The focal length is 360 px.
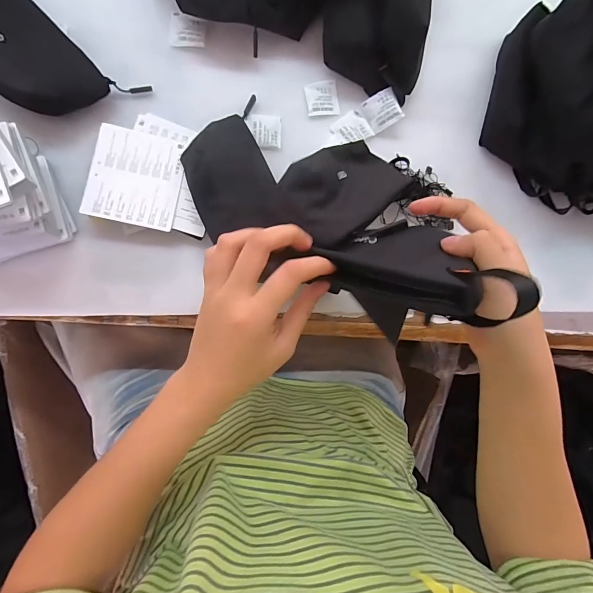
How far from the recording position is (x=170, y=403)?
0.273m

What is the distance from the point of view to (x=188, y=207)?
0.385m

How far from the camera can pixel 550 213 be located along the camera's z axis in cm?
45.2

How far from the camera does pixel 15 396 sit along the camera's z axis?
52.4 centimetres

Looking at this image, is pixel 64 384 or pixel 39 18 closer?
pixel 39 18

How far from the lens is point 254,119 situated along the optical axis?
41.5cm

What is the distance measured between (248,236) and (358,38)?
1.047 feet

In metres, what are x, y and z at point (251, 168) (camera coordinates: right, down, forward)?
(-0.049, -0.138, 0.387)

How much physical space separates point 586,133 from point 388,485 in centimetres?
41.8

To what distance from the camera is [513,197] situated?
45.6cm

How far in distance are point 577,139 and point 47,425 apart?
31.58 inches

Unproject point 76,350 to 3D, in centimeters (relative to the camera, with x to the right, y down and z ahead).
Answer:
(-30.4, 7.5, 49.8)

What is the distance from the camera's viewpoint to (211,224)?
1.200 feet

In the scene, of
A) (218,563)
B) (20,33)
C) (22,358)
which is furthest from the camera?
(22,358)

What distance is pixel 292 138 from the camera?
0.420 meters

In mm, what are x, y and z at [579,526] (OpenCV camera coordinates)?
(234, 191, 298)

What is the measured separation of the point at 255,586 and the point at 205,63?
19.38 inches

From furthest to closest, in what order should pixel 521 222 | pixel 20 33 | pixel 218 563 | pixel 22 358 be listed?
pixel 22 358 > pixel 521 222 > pixel 20 33 > pixel 218 563

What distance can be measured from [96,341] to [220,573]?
35.6 cm

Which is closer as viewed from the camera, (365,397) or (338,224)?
(338,224)

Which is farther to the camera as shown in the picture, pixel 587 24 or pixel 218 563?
pixel 587 24

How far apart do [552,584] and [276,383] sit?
28.9 centimetres

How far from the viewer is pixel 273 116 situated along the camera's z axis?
1.377 ft
